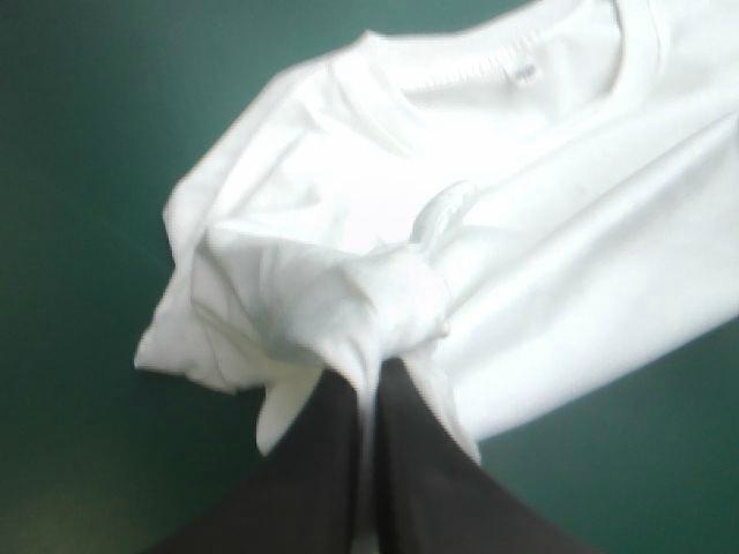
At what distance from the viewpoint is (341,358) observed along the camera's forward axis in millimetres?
109

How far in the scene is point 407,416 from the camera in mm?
91

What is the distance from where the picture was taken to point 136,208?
0.286 m

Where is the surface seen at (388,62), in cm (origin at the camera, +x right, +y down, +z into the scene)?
(1.3, -10.0, 30.8)

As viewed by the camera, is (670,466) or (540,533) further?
(670,466)

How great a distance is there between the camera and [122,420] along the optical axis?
26.3cm

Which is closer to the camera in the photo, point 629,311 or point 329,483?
point 329,483

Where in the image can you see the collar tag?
[524, 74]

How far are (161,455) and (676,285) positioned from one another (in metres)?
0.263

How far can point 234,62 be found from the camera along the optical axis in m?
0.309

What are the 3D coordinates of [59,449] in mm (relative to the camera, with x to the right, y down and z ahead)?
(-137, 90, 258)

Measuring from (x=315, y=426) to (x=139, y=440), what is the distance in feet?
0.679

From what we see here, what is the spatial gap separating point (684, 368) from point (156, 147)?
292mm

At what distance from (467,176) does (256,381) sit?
5.76 inches

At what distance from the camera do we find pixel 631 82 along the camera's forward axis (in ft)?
1.041

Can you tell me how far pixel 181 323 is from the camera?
0.266 meters

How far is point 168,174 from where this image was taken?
0.957 ft
